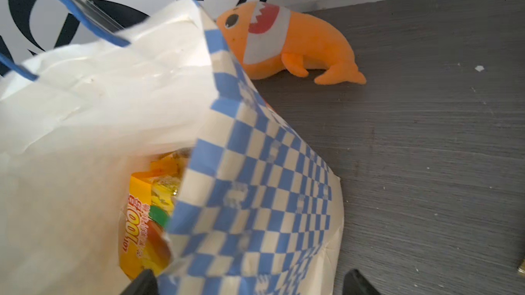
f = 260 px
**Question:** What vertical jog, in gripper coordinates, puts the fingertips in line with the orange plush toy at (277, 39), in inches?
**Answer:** up: 1.6 inches

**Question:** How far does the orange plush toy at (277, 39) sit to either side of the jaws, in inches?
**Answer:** right: 1.2 inches

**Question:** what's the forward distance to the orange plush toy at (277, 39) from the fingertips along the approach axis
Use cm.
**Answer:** around 29.0 centimetres

